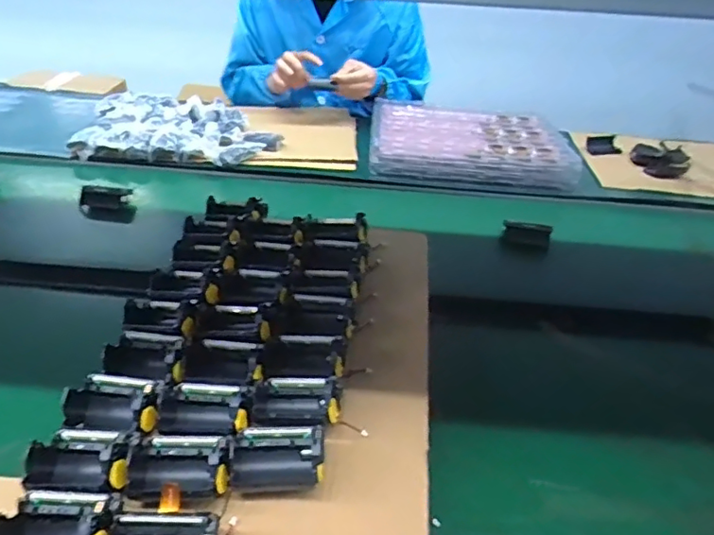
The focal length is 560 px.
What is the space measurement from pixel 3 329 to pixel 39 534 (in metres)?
0.382

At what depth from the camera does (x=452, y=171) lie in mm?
967

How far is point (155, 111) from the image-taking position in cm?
112.4

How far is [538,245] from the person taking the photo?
2.809 feet

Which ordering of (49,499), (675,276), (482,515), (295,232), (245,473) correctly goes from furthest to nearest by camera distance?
1. (675,276)
2. (295,232)
3. (482,515)
4. (245,473)
5. (49,499)

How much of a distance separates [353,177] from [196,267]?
0.448 metres

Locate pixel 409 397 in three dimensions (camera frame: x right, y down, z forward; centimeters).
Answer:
(4.8, 11.9, 51.4)

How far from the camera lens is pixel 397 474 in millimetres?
453

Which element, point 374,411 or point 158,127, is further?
point 158,127

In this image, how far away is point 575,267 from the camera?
85.9 centimetres

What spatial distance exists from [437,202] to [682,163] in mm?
476

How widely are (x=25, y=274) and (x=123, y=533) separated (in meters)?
0.485

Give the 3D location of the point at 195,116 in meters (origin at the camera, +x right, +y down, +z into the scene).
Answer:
(-0.326, -0.304, 1.117)

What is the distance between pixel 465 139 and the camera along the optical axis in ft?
3.442

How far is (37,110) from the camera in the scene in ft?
3.960

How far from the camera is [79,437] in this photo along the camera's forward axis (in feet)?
1.450

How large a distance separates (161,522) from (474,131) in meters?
0.906

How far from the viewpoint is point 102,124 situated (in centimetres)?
104.8

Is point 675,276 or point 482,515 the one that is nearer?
point 482,515

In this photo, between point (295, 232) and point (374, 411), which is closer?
point (374, 411)

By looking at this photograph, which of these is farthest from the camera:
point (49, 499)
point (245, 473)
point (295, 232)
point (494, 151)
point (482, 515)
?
point (494, 151)

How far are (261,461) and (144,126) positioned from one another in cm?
80.8

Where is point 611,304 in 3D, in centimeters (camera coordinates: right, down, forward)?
(40.8, 6.0, 89.8)
